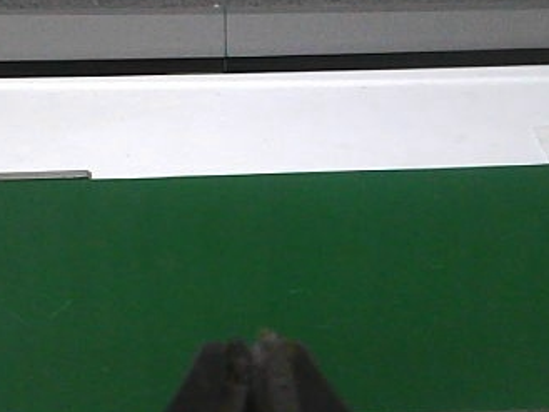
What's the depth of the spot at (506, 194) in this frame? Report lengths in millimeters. 425 millimeters
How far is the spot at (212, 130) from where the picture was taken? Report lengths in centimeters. 56.8 centimeters
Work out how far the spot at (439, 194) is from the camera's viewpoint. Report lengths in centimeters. 42.4 centimeters
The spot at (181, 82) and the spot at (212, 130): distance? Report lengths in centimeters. 6.4 centimeters
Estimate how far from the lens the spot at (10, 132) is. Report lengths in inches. 22.1 inches
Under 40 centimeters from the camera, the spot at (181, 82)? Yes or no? no
